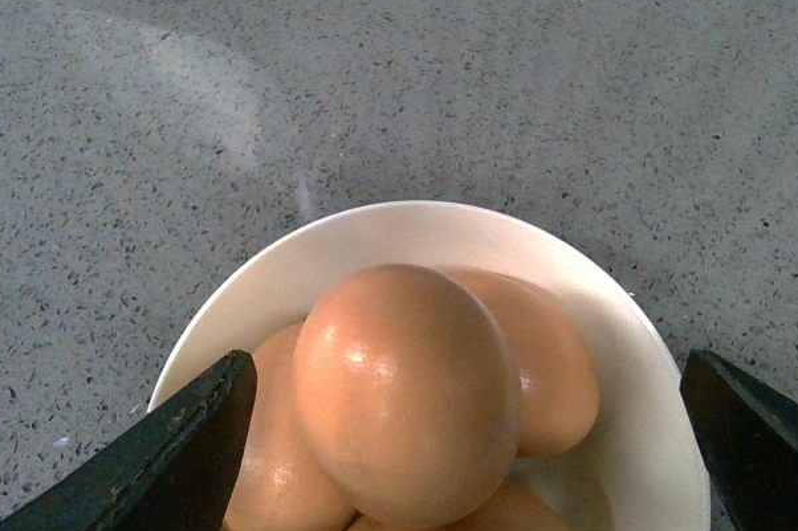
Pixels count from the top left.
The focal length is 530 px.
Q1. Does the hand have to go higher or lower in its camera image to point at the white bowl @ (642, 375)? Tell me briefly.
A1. Looks like down.

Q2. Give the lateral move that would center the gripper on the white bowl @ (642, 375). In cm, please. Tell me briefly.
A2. 4.3 centimeters to the right or so.

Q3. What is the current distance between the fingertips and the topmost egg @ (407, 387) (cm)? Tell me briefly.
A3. Estimated at 1.9 centimeters.

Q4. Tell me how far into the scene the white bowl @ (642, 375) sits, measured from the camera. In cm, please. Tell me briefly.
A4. Roughly 11.8 centimeters from the viewpoint.

